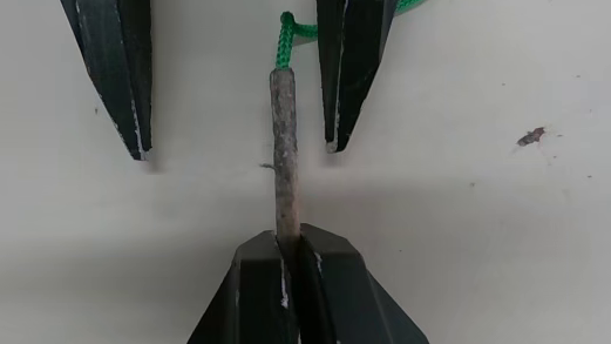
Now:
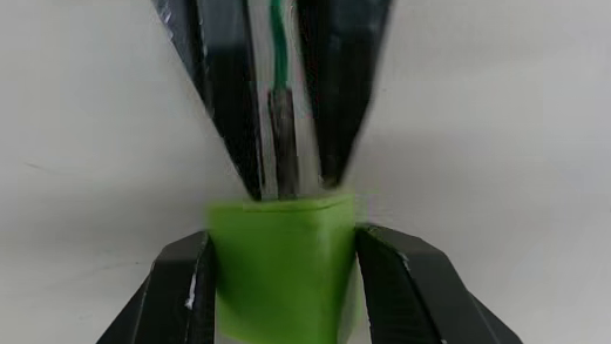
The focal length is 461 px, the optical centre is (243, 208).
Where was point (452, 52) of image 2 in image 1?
[515, 240]
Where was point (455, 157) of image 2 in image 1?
out of view
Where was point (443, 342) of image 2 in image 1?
on the gripper
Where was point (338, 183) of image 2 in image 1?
on the gripper
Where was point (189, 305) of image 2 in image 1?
on the gripper
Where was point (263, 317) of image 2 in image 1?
out of view
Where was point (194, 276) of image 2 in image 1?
on the gripper
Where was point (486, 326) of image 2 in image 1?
on the gripper
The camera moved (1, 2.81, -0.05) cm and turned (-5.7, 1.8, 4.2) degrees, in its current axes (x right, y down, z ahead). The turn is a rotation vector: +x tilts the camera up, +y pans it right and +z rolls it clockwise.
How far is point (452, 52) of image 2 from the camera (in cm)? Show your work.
Same point in image 1: (515, 240)
Lens distortion: small
Corrected for the turn = (515, 240) rotated by (5.7, -1.8, -4.2) degrees = (496, 175)
Disparity in y = 175 - 52 = 123 px
Pixels from centre = 175 - 208 = -33 px
Depth = (focal length × move down - pixels from centre × move ahead) / disparity = (461 × 2.81 - (-33) × (-0.05)) / 123 = (1295.41 - 1.65) / 123 = 1293.76 / 123 = 10.5 cm
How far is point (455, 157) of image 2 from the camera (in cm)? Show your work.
Same point in image 1: out of view, so can't triangulate
Estimated depth ≈ 10.4 cm
